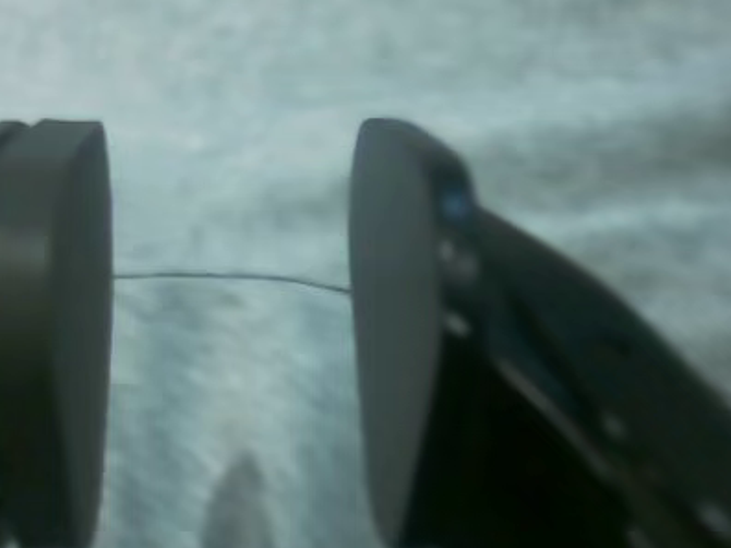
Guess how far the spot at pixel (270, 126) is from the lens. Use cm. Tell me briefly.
Its depth is about 23.9 cm.
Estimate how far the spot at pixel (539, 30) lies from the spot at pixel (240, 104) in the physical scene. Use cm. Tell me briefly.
~7.1 cm
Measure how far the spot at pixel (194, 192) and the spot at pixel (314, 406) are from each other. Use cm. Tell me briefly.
Roughly 5.8 cm in a straight line.
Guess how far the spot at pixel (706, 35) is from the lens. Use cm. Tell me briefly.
The camera is 22.7 cm from the spot at pixel (706, 35).
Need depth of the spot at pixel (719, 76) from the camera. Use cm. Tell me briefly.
Close to 22.5 cm.
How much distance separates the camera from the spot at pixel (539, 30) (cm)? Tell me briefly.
It's 23.3 cm away.
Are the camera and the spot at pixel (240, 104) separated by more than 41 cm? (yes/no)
No.
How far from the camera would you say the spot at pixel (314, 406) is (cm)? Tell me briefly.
22.4 cm from the camera.
